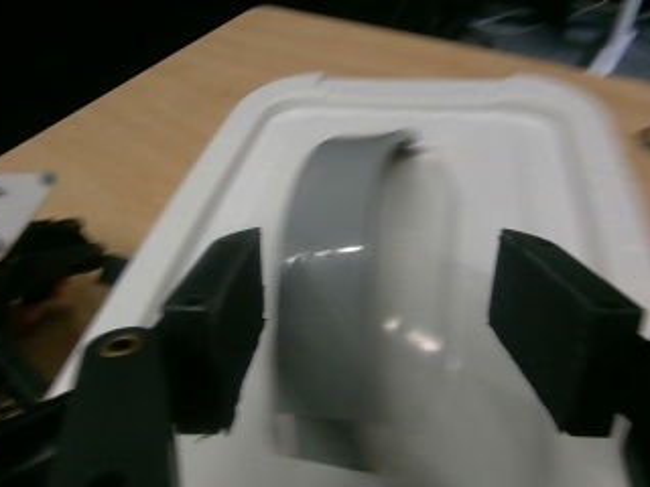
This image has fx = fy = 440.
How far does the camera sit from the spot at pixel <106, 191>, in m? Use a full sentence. The spot at pixel <106, 191> lies at roughly 0.404m from the camera.
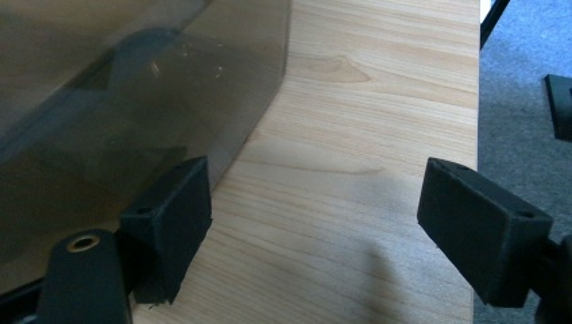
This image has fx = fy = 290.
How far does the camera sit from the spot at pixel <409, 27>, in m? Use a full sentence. The spot at pixel <409, 27> lies at roughly 0.206m from the camera.
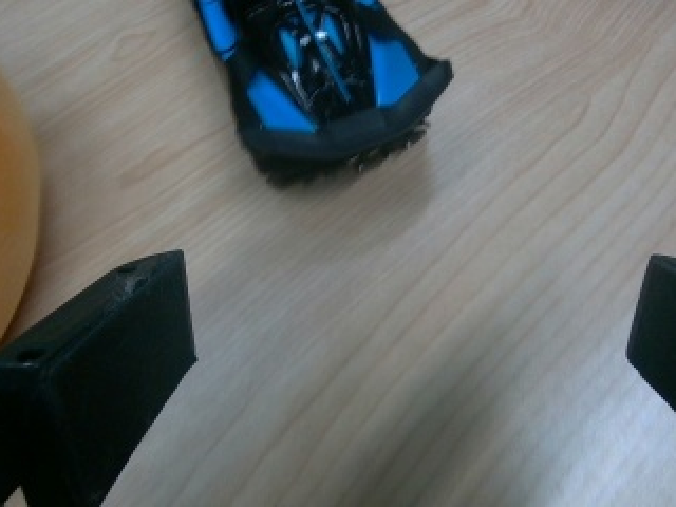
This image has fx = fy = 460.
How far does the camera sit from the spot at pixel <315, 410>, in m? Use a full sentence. The spot at pixel <315, 410> lies at roughly 0.135m from the camera.
